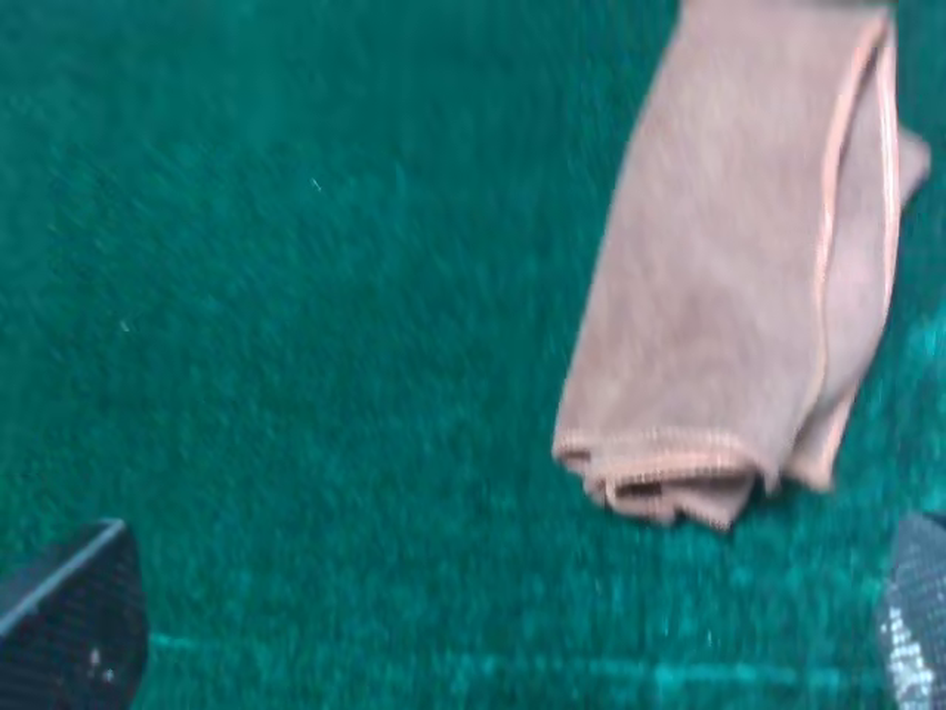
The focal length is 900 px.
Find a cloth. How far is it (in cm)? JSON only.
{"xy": [739, 296], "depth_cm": 29.8}
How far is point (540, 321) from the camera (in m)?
0.317
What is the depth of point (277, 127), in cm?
32.4
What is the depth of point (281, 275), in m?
0.320
